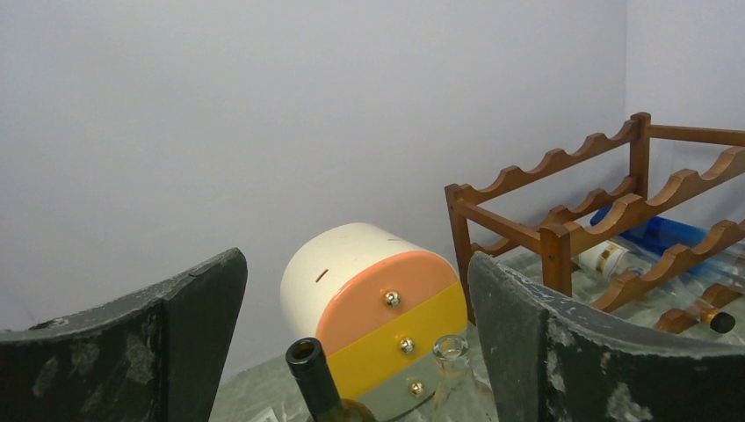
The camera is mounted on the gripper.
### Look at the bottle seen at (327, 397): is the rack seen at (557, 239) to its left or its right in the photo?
right

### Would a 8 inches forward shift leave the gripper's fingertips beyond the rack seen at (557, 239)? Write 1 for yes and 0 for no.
1

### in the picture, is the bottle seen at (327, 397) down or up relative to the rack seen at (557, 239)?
down

